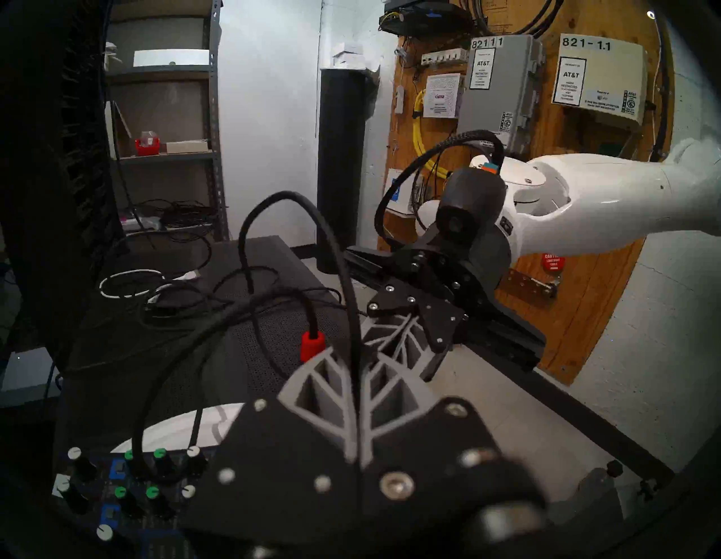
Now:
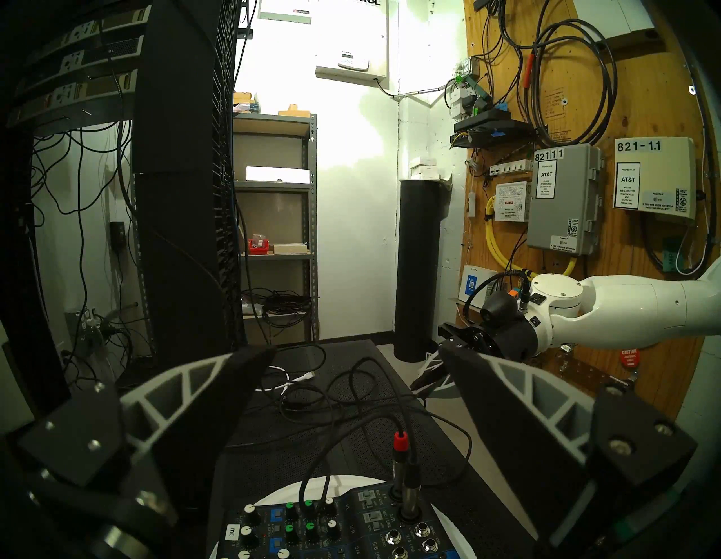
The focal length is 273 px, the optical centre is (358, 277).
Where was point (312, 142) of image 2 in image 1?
[214, 19]
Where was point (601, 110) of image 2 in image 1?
[546, 7]
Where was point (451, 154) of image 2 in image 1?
[380, 44]
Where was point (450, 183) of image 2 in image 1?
[377, 76]
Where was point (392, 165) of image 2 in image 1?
[312, 52]
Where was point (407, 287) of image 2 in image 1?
[329, 194]
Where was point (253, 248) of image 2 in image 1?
[141, 147]
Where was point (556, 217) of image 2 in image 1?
[489, 110]
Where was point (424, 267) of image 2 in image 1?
[347, 172]
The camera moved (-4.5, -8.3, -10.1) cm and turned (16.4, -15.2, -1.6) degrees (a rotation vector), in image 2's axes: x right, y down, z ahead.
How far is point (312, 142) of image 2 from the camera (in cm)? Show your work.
Same point in image 1: (214, 19)
Lens distortion: too large to triangulate
Depth by eye ≈ 143.7 cm
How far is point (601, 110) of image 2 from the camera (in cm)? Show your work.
Same point in image 1: (546, 7)
Lens distortion: too large to triangulate
Depth by eye ≈ 74.2 cm
